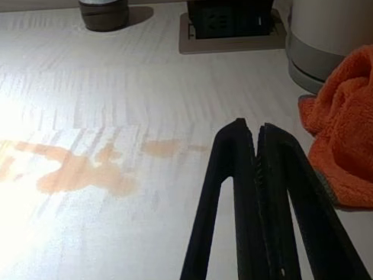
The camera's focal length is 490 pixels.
the orange-brown spill stain located at [73, 167] camera range	42.0 centimeters
camera depth of the spot at pixel [339, 124]	34.2 centimeters
the spot at pixel [320, 95] vs the spot at pixel [124, 76] farther	the spot at pixel [124, 76]
z offset the spot at pixel [116, 10] from the spot at pixel [139, 211]	25.9 centimeters
